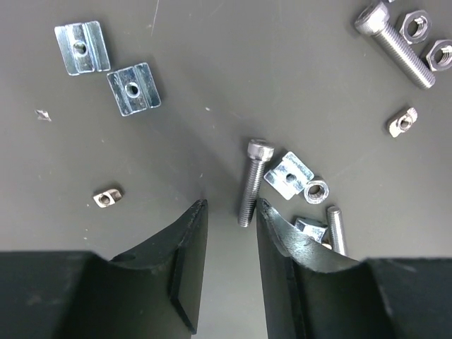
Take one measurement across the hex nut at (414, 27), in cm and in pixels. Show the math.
Real size ≈ 1.4 cm
Opposite edges: (400, 32), (431, 22)
Apparent size = √((431 - 400)² + (32 - 22)²) = 33 px
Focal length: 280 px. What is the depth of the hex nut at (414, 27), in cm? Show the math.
Depth = focal length × real size / apparent size = 280 × 1.4 / 33 = 11.9 cm
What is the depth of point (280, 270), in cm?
6.1
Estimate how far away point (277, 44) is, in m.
0.125
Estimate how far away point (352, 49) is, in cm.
12.7
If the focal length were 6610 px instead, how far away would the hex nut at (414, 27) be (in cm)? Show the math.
Depth = focal length × real size / apparent size = 6610 × 1.4 / 33 = 280.4 cm
